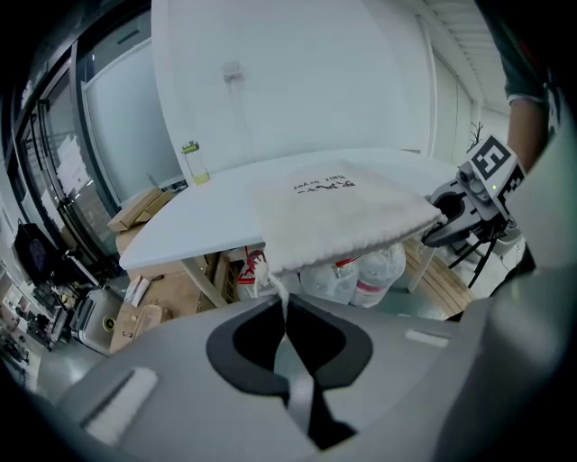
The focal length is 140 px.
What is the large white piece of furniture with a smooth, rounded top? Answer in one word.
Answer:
Table
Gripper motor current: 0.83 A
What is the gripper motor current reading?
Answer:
0.83 A
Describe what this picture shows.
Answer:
A wrist-camera view shows a gripper by the drawstring of a cream cloth bag with dark lettering, while another gripper device is at the bag's right side, in front of a white table with boxes and plastic bags underneath.
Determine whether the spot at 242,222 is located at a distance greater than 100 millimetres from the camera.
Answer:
yes
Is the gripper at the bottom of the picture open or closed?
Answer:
Closed or nearly closed
